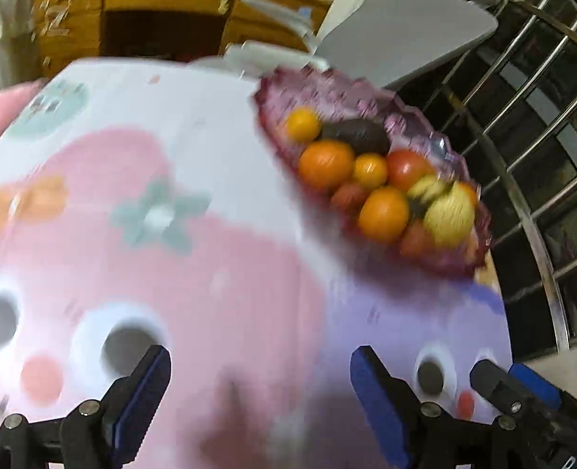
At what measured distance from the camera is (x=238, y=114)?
12.25 inches

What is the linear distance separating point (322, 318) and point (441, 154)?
0.887 feet

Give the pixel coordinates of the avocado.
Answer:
[355, 137]

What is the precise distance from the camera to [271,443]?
0.150m

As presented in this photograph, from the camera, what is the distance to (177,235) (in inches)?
8.10

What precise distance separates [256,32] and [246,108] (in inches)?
32.90

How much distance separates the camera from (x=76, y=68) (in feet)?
0.922

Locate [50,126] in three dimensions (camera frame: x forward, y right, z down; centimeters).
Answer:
(21.7, -24.6, -12.9)

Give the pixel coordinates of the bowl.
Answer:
(437, 257)

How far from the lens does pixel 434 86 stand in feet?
2.272

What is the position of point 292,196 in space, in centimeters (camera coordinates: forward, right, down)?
(26.7, 0.4, -3.5)

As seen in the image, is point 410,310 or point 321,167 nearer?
point 321,167

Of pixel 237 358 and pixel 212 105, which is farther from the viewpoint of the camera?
pixel 212 105

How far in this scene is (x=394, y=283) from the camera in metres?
0.258

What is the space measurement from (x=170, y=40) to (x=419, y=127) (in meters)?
1.405

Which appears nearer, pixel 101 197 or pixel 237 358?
pixel 237 358

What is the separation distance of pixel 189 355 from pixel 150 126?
225mm

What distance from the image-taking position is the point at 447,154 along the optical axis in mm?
327

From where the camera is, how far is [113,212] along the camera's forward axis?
0.196 m
